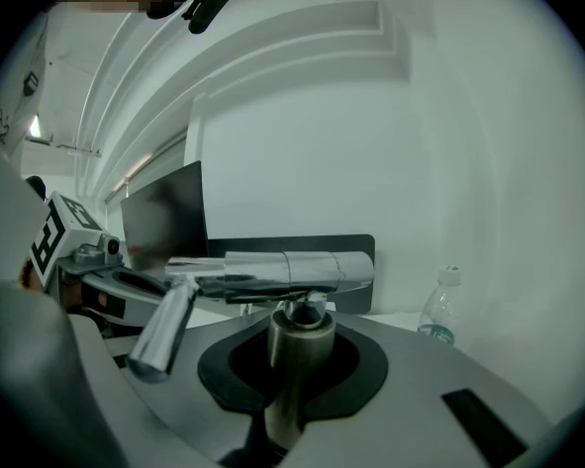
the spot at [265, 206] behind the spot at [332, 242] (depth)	10.1 cm.
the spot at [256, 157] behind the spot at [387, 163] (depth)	11.6 cm.
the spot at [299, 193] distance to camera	45.8 cm.
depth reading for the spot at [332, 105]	39.7 cm.
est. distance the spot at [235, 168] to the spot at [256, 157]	9.8 cm.
